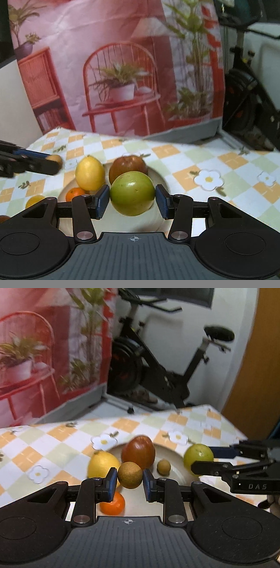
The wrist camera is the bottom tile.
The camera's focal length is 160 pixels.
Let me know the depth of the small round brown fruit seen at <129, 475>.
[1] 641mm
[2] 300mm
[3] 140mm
[3] 140mm
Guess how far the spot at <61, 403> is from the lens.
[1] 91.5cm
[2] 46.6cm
[1] 91.5cm
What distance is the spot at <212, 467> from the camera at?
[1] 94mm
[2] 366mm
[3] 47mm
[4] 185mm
[4] 185mm
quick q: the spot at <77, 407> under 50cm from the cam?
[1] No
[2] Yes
[1] No
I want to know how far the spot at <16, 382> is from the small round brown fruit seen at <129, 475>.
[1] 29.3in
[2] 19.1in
[1] 29.3in
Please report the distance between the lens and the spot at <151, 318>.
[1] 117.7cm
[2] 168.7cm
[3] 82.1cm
[1] 117.7cm
